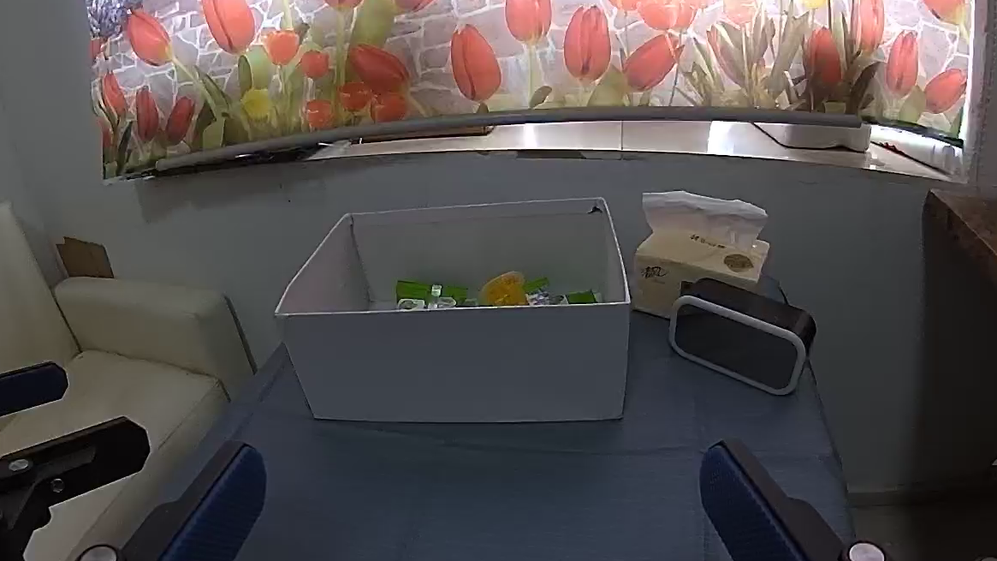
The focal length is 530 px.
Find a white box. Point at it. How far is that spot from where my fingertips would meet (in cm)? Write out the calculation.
Where the fingertips would meet: at (481, 439), depth: about 12.9 cm
White box: at (365, 361), depth: about 42.7 cm
Ahead = object depth - fingertip depth = 42.7 - 12.9 = 29.8 cm
Right of the fingertips: about -9.3 cm
Down from the fingertips: about 1.8 cm
Total distance = sqrt(ahead^2 + right^2 + down^2) = sqrt(29.8^2 + (-9.3)^2 + 1.8^2) = 31.3 cm
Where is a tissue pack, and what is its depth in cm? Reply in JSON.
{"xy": [703, 237], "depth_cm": 51.3}
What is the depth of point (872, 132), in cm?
62.1
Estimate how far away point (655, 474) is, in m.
0.38
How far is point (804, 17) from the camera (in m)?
0.51
